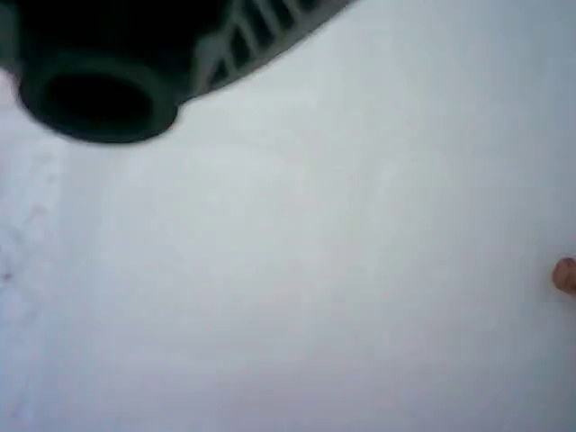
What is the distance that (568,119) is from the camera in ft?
0.770

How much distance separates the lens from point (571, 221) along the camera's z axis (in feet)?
0.793

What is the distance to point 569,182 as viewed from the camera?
23.9 centimetres

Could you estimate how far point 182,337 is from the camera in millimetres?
251

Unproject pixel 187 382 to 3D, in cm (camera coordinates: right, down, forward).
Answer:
(-5.9, 10.7, 25.4)

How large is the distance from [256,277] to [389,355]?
95 millimetres

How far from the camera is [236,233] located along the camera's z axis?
0.244m

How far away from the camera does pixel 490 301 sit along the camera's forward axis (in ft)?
0.814

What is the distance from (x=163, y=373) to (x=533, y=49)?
0.948ft

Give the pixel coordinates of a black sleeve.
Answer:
(91, 107)

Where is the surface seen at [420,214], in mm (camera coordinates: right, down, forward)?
(82, 3, 242)

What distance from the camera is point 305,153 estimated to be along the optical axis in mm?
237

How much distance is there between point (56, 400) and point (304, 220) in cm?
19.1

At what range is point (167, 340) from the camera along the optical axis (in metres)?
0.251

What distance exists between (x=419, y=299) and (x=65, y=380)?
0.224 metres
